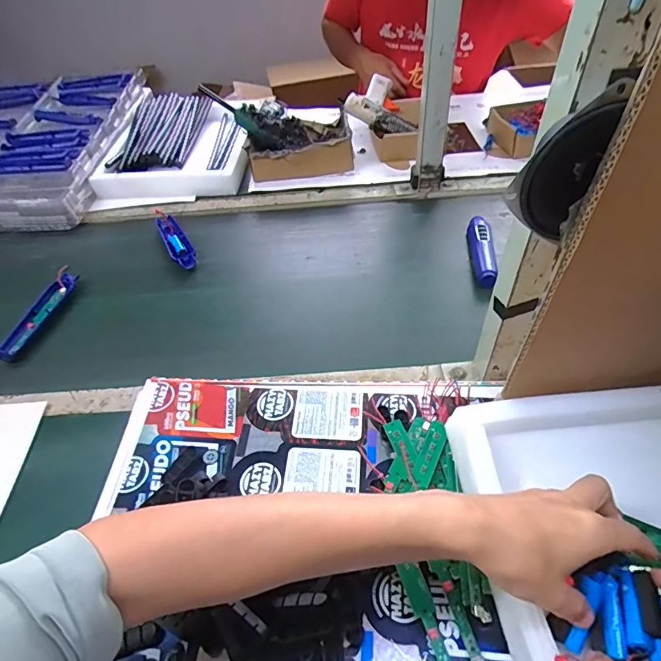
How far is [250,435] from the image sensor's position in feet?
1.677

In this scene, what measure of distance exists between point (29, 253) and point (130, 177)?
0.230m

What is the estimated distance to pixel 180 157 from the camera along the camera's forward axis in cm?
95.3

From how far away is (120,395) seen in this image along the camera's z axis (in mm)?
574

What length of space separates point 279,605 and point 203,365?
339 mm

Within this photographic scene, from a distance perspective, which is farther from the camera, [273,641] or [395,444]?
[395,444]

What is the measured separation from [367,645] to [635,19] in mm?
486

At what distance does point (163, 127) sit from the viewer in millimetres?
1016

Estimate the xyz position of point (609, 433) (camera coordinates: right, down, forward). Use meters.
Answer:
(0.276, 0.102, 0.447)

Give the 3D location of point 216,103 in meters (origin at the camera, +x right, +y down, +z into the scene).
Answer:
(-0.263, -0.523, 1.040)

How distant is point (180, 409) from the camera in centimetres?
53.6

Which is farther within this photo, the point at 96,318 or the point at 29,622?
the point at 96,318

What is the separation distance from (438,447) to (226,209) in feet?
2.028

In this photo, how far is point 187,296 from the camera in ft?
2.372

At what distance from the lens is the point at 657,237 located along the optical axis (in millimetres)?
327

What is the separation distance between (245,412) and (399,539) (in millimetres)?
295

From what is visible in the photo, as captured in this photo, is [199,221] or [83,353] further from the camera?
[199,221]

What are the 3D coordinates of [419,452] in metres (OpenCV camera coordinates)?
(0.090, 0.125, 0.460)

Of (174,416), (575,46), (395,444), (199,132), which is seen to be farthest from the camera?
(199,132)

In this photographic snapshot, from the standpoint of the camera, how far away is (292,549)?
263 millimetres

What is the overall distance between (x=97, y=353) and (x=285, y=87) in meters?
1.925

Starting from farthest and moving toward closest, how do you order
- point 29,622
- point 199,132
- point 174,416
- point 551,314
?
1. point 199,132
2. point 174,416
3. point 551,314
4. point 29,622

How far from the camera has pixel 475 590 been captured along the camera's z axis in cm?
37.3
